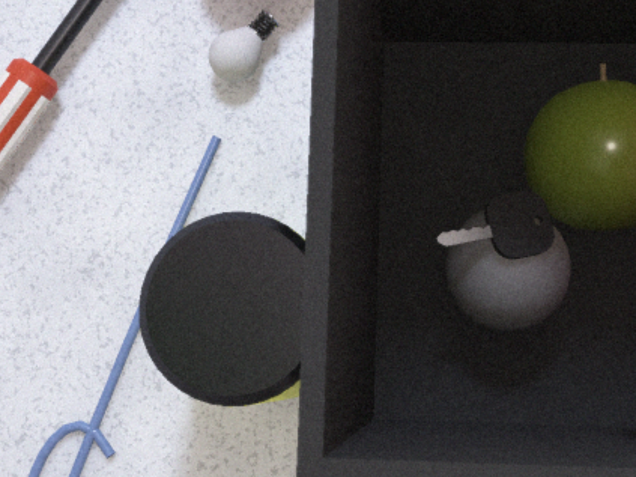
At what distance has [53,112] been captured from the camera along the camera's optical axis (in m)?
0.498

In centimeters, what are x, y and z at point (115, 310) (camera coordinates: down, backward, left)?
(3.6, -47.9, 10.0)

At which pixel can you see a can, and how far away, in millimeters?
(227, 309), 360 millimeters

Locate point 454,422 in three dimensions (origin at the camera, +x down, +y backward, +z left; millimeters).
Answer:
(86, -445, -64)

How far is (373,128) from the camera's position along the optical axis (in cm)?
41.2

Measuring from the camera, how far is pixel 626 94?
0.397 m

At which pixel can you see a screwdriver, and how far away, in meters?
(15, 101), 0.472 meters

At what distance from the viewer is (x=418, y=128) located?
471 mm

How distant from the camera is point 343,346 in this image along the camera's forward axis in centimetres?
29.1

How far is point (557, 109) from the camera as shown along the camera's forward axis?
0.407 meters

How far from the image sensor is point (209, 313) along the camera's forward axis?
361 millimetres

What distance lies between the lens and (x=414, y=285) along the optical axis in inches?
18.12
